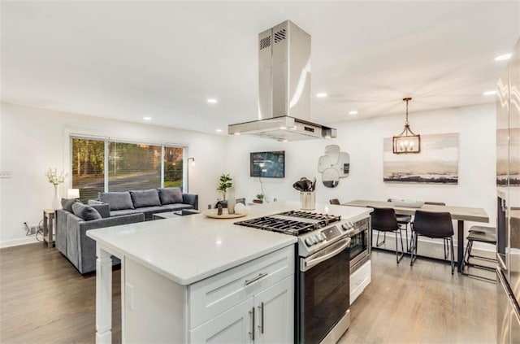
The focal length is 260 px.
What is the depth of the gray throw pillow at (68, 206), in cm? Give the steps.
Opposite edges: (61, 200), (78, 200)
Actual span ≈ 26.0 cm
Span in the image = 78 − 61 = 17 px
Distance = focal length × actual span ÷ span in the image = 260 × 26.0 ÷ 17 = 397.6 cm
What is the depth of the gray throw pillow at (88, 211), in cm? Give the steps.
Opposite edges: (72, 204), (101, 219)
Actual span ≈ 42.6 cm
Span in the image = √((101 − 72)² + (219 − 204)²) = 33 px
Distance = focal length × actual span ÷ span in the image = 260 × 42.6 ÷ 33 = 335.6 cm
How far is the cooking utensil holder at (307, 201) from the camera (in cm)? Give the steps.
Opposite edges: (307, 191), (307, 210)
Actual span ≈ 21.0 cm
Span in the image = 210 − 191 = 19 px
Distance = focal length × actual span ÷ span in the image = 260 × 21.0 ÷ 19 = 287.4 cm
